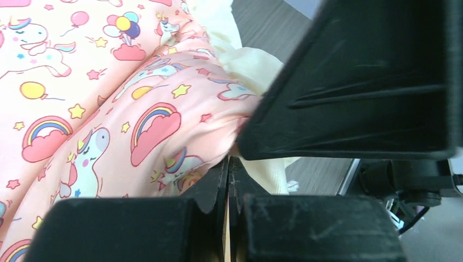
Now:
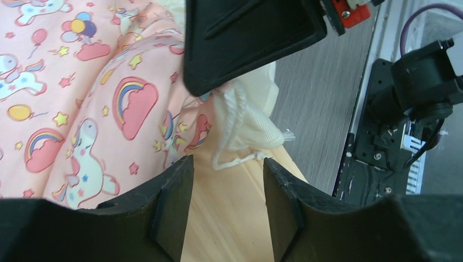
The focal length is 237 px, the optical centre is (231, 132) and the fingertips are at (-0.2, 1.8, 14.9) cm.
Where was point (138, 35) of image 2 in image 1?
[173, 47]
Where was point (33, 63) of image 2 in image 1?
[64, 42]
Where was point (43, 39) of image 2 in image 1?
[83, 22]
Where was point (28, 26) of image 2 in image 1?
[70, 4]
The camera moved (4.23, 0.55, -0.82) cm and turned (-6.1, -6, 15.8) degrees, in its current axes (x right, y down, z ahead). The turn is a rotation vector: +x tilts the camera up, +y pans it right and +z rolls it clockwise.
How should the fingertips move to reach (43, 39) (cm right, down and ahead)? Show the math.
In image 1: (83, 22)
Lens distortion: small
With the camera's turn undone = (83, 22) rotated by (6.1, 6, -15.8) degrees = (83, 40)
Shift in x = 83 - 43 = 40 px
Pixels from centre = 83 - 231 = -148 px
Depth = (focal length * move right - pixels from centre * move ahead) / shift = (237 * 4.23 - (-148) * (-0.82)) / 40 = (1002.51 - 121.36) / 40 = 881.15 / 40 = 22.0 cm
Right of the camera ≈ -17.8 cm
Down from the camera ≈ -8.8 cm
Offset = (right, down, depth) - fingertips = (-17.8, -8.8, 22.0) - (-0.2, 1.8, 14.9) = (-17.6, -10.6, 7.1) cm
Would closing now pinch that exact spot? no
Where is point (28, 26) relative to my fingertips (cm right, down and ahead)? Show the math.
In image 1: (70, 4)
Lens distortion: small
With the camera's turn undone = (70, 4) rotated by (6.1, 6, -15.8) degrees = (66, 26)
Shift in x = 66 - 28 = 38 px
Pixels from centre = 66 - 231 = -165 px
Depth = (focal length * move right - pixels from centre * move ahead) / shift = (237 * 4.23 - (-165) * (-0.82)) / 38 = (1002.51 - 135.3) / 38 = 867.21 / 38 = 22.8 cm
Right of the camera ≈ -19.9 cm
Down from the camera ≈ -10.4 cm
Offset = (right, down, depth) - fingertips = (-19.9, -10.4, 22.8) - (-0.2, 1.8, 14.9) = (-19.7, -12.2, 7.9) cm
Would closing now pinch that exact spot? no
